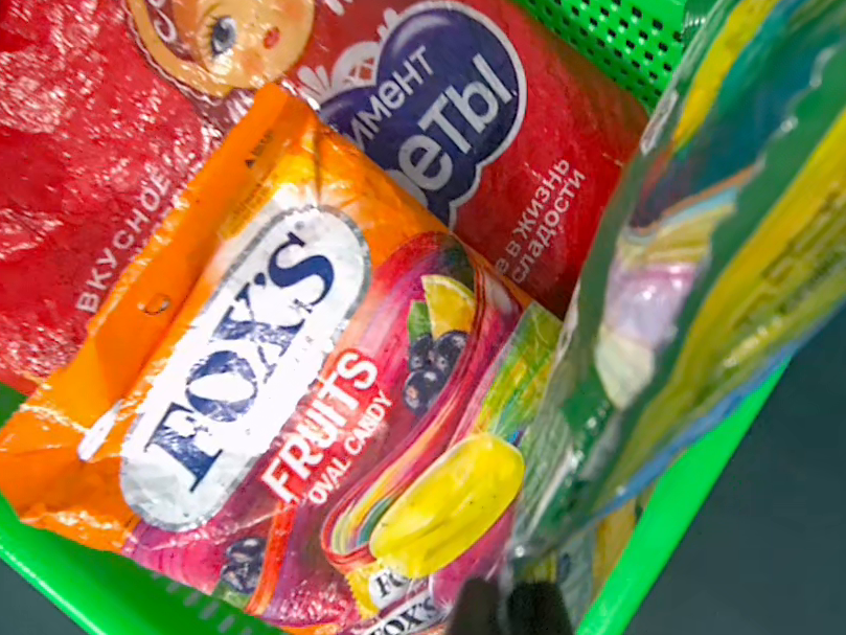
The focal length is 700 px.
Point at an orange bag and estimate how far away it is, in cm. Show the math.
Pixel: (273, 433)
Edge pixels: (191, 585), (457, 240)
Apparent size = √((457 − 191)² + (585 − 240)²) = 436 px
Real size ≈ 12.8 cm
Depth = focal length × real size / apparent size = 700 × 12.8 / 436 = 20.6 cm
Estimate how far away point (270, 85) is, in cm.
20.1
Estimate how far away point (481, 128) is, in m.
0.219
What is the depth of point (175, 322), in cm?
20.5
